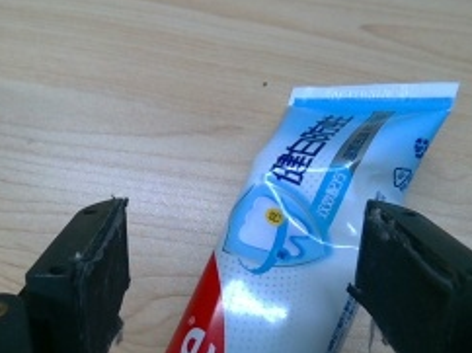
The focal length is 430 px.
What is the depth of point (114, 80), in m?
0.176
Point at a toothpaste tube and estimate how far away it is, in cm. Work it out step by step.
Position in the image: (254, 305)
Edges: (225, 236), (347, 293)
Span in pixels = √((347 - 225)² + (293 - 236)²) = 135 px
True span ≈ 3.7 cm
Depth = focal length · true span / span in pixels = 430 · 3.7 / 135 = 11.8 cm
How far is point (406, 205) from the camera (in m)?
0.153
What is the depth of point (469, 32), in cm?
18.0
